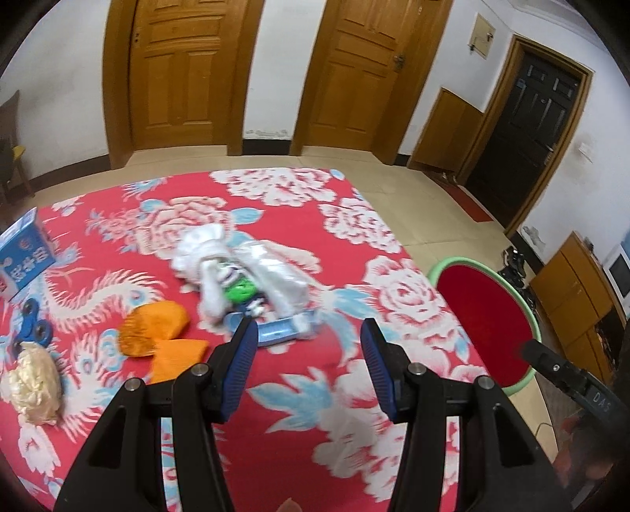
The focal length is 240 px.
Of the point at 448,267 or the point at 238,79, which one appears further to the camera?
the point at 238,79

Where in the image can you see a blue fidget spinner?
(34,327)

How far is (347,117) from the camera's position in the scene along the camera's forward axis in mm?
1780

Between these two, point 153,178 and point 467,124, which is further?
point 467,124

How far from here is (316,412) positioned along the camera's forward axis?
0.486ft

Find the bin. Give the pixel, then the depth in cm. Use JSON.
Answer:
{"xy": [484, 315], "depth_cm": 38.7}

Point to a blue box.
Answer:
(24, 256)

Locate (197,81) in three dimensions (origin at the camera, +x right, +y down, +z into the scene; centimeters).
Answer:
(-78.4, -122.2, 117.6)

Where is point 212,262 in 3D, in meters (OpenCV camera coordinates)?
(-0.075, 0.002, 0.173)

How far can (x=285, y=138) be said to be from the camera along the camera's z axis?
1.560 meters

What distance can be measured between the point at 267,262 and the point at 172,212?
0.156 m

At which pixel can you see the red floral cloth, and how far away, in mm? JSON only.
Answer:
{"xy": [307, 414], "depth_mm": 146}

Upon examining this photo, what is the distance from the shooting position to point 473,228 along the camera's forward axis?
5.323 ft

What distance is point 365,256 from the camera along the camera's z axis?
26.9 centimetres

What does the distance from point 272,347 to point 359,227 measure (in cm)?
19.1

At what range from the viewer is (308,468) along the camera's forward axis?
11.8 centimetres

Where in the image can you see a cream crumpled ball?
[34, 390]

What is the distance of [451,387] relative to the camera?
2.64 inches

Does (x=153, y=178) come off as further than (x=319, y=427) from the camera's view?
Yes

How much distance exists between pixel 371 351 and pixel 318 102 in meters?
1.956

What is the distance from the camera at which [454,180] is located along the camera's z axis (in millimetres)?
2142

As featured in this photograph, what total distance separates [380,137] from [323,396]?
2272 mm
